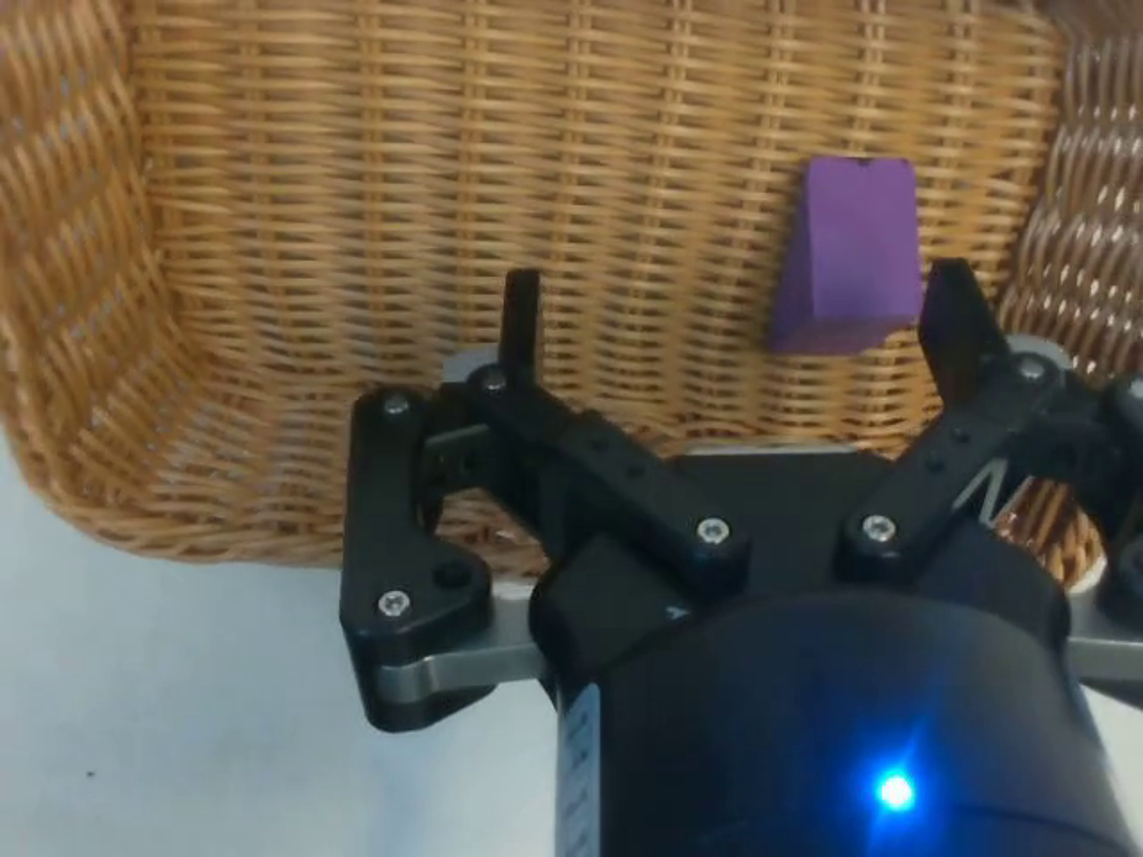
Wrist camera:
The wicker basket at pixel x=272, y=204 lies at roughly 295 millimetres from the camera.
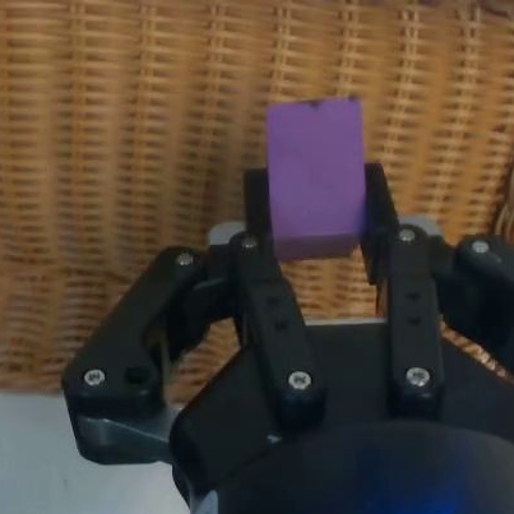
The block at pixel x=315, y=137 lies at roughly 204 millimetres from the camera.
